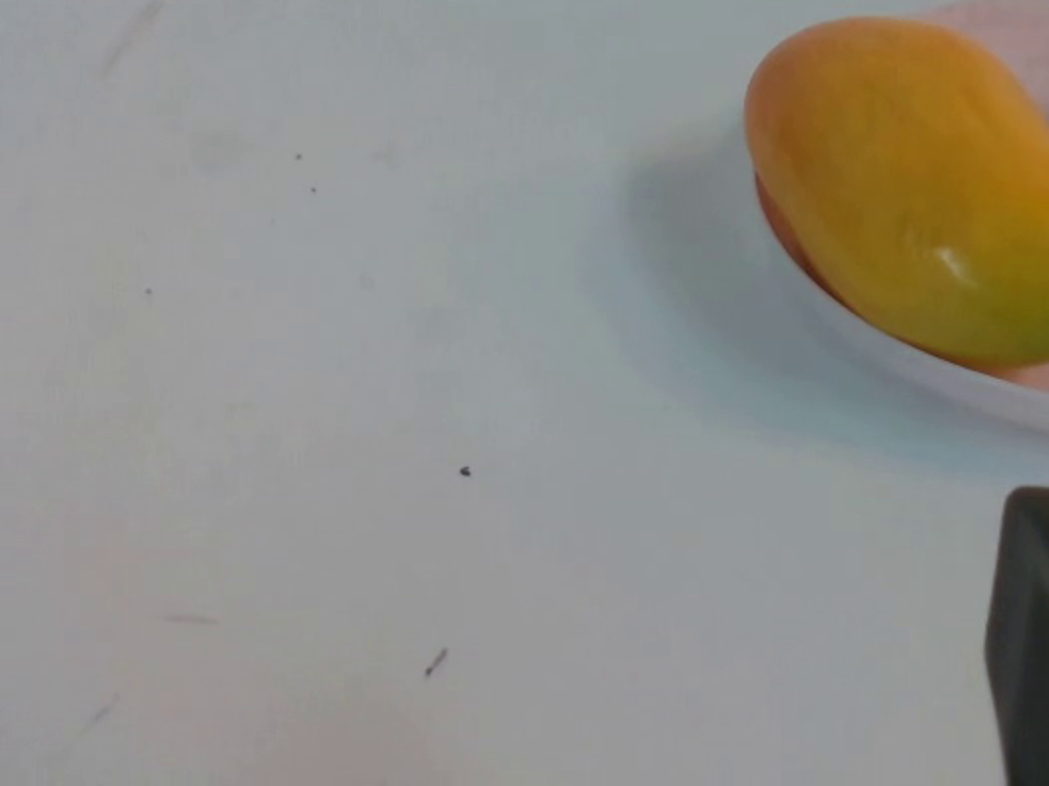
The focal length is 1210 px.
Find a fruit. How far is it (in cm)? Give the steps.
Pixel: (914, 172)
Edge pixels: (825, 284), (1040, 116)
Size in the image = √((1040 - 825)² + (284 - 116)²) = 273 px
Actual size ≈ 6.2 cm
Depth = focal length × actual size / size in the image = 1210 × 6.2 / 273 = 27.5 cm
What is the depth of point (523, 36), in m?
0.443
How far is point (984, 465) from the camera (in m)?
0.278
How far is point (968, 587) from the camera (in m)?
0.254
